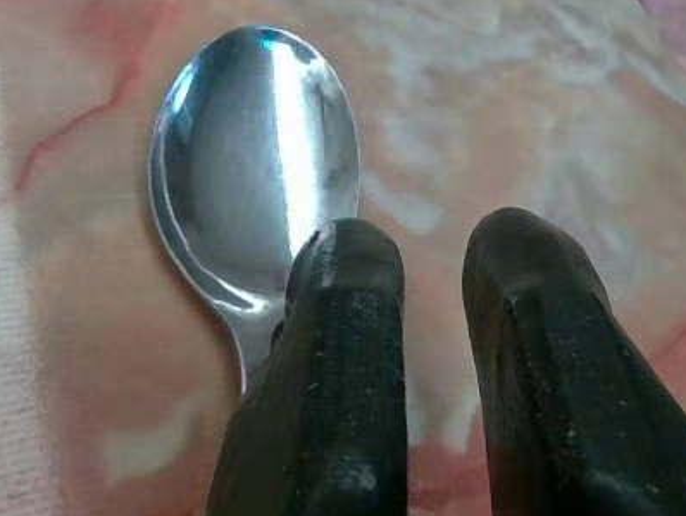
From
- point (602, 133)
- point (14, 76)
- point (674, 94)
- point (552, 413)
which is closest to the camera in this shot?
point (552, 413)

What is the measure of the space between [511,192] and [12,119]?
117mm

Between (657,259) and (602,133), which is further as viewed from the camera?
(602,133)

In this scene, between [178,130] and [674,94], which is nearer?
[178,130]

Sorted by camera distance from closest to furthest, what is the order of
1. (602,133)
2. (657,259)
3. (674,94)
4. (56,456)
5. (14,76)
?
1. (56,456)
2. (14,76)
3. (657,259)
4. (602,133)
5. (674,94)

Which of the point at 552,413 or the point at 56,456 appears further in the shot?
the point at 56,456

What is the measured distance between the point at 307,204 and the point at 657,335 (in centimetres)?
10.2

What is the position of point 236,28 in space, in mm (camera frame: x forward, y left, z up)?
(152, 23, 51)

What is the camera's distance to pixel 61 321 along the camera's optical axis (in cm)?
11.5

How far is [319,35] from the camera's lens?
0.588ft

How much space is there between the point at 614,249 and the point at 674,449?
0.452 feet

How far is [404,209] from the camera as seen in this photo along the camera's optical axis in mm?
159

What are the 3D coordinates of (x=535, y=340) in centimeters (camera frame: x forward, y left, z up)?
(6.8, -1.9, -0.8)

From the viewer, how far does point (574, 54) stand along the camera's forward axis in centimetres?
23.4

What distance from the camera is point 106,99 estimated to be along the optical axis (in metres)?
0.140

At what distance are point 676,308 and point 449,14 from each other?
0.111 m

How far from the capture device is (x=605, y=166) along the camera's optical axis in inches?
8.12

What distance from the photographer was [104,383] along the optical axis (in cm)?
11.3

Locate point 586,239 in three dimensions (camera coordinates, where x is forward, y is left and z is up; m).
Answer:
(0.184, -0.066, 0.005)

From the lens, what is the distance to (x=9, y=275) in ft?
0.378

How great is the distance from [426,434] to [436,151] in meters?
0.075

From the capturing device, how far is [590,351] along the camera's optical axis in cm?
6.6

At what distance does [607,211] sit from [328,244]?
12.3cm
